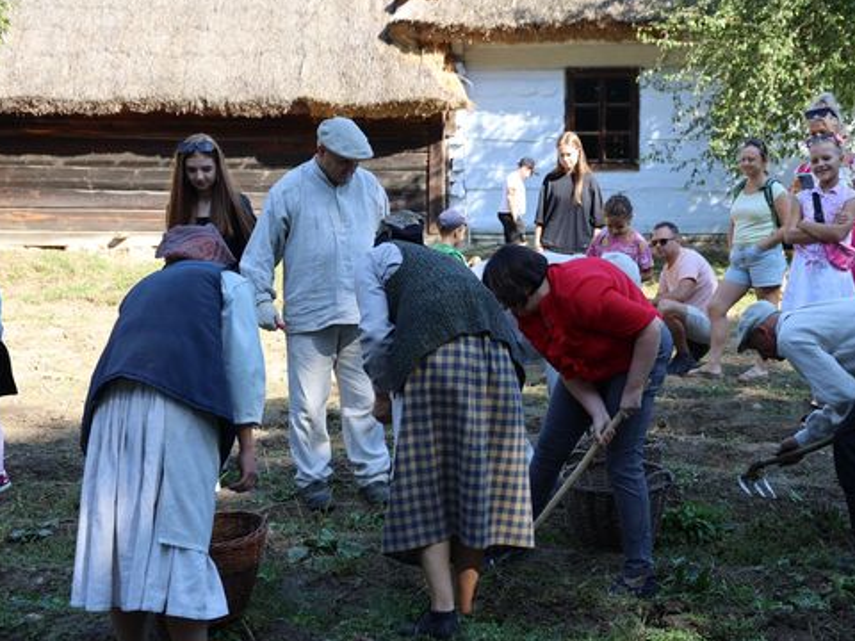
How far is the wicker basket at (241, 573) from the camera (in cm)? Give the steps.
Opposite edges: (241, 510), (229, 622)
True size ≈ 38.9 cm
Apparent size = √((241 − 229)² + (622 − 510)²) = 113 px
Focal length ≈ 1160 px
Depth = focal length × true size ÷ apparent size = 1160 × 38.9 ÷ 113 = 399.3 cm
